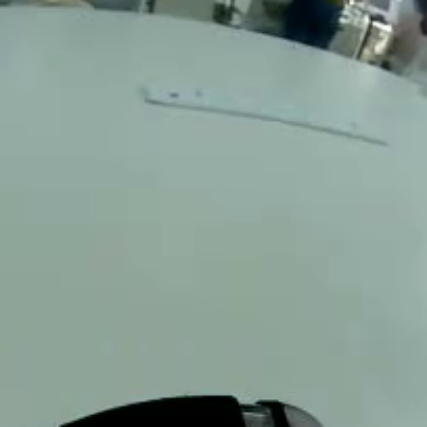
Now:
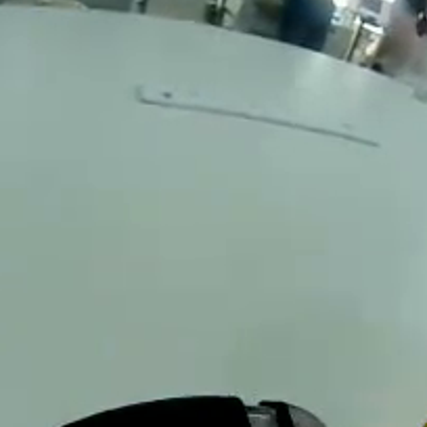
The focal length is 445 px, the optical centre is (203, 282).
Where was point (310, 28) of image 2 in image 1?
[313, 25]
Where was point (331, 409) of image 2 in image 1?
[332, 407]
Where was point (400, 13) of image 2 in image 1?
[408, 11]
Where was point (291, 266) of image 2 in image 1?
[296, 266]
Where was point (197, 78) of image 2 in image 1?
[204, 78]
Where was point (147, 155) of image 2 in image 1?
[153, 156]
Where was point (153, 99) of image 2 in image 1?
[160, 100]
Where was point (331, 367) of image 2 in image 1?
[335, 367]
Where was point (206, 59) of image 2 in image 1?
[213, 59]
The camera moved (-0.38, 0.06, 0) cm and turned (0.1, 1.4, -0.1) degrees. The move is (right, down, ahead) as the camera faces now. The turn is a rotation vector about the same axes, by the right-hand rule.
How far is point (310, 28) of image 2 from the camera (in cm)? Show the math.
Same point in image 1: (313, 25)
Lens distortion: too large to triangulate
Depth by eye: about 261.5 cm
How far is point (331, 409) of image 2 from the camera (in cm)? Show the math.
Same point in image 1: (332, 407)
Lens distortion: too large to triangulate
Depth by eye: about 19.2 cm
